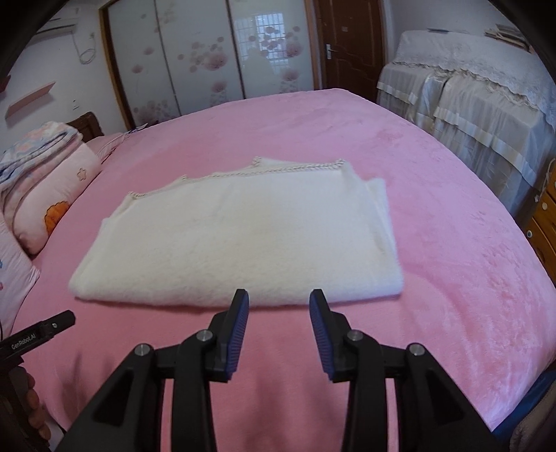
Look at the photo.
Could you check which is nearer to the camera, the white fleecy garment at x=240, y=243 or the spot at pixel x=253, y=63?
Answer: the white fleecy garment at x=240, y=243
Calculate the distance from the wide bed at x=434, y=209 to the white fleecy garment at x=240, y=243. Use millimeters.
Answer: 342 millimetres
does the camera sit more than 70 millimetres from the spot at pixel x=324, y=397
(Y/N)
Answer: Y
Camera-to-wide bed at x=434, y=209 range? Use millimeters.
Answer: 306 millimetres
